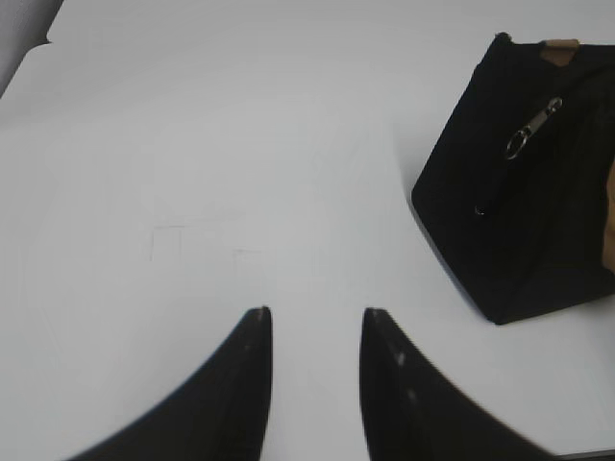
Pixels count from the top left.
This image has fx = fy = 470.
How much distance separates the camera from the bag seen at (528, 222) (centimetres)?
The camera is 28.7 cm from the bag seen at (528, 222).

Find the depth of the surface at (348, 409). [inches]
I'd say 11.7 in.

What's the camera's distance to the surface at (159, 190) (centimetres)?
41.7 cm.

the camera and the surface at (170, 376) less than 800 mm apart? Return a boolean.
true

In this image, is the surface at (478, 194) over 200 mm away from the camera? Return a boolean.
true

